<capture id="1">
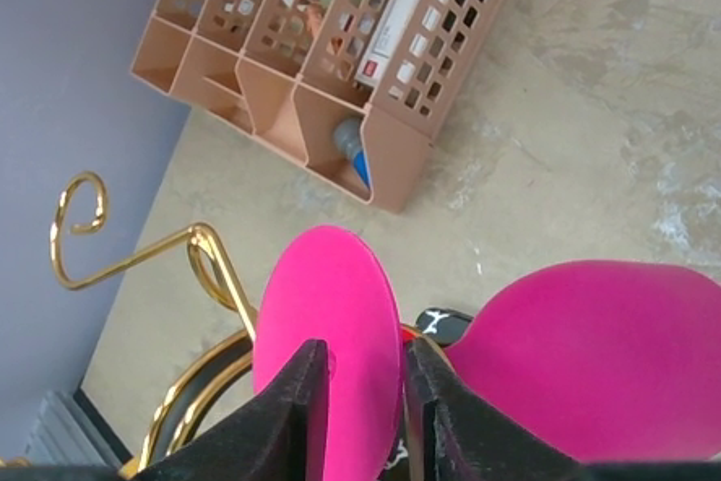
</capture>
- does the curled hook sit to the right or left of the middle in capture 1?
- left
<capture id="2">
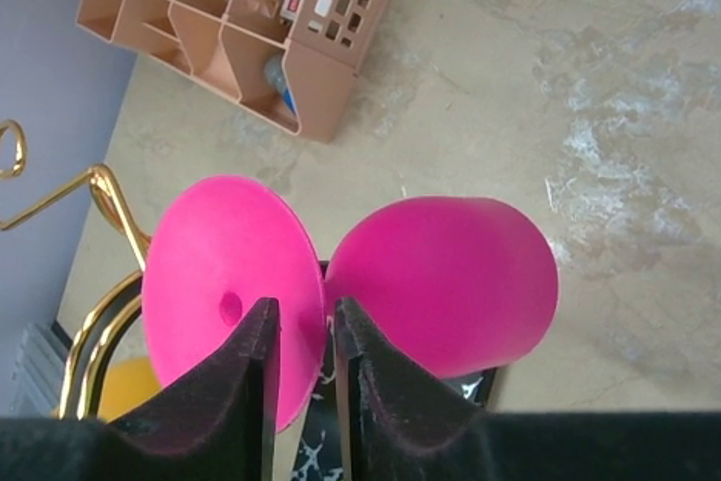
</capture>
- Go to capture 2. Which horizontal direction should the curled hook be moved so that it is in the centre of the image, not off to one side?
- right
